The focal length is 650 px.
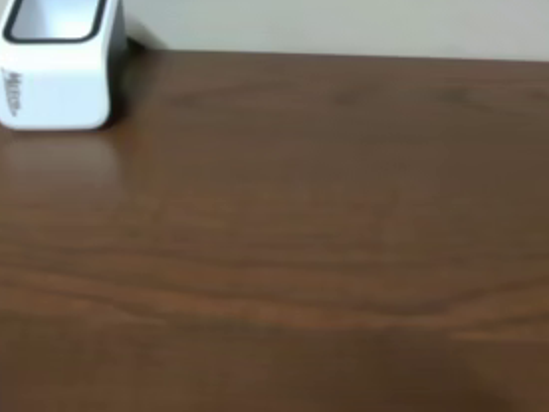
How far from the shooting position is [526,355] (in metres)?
0.309

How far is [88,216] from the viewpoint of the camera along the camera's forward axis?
1.328 feet

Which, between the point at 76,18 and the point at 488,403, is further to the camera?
the point at 76,18

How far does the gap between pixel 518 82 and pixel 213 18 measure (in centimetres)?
28.3

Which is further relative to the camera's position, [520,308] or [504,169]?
[504,169]

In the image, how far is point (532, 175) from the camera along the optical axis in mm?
435

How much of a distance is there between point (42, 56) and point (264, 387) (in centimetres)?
29.1

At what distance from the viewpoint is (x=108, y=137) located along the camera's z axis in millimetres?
482

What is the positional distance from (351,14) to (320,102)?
10.5 cm

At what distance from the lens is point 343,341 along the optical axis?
32.0cm

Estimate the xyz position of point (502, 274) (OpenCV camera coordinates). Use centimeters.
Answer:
(12.7, 3.8, 35.6)

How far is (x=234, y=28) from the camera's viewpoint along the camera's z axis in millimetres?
592

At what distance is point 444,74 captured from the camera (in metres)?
0.567

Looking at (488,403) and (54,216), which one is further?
(54,216)

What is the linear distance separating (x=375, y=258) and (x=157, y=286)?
4.81 inches

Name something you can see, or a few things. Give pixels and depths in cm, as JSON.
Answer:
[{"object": "scanner", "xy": [56, 52], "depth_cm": 45.4}]

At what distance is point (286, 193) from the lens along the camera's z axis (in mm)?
421

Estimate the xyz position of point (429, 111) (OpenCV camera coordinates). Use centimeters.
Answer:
(12.5, -7.6, 51.2)
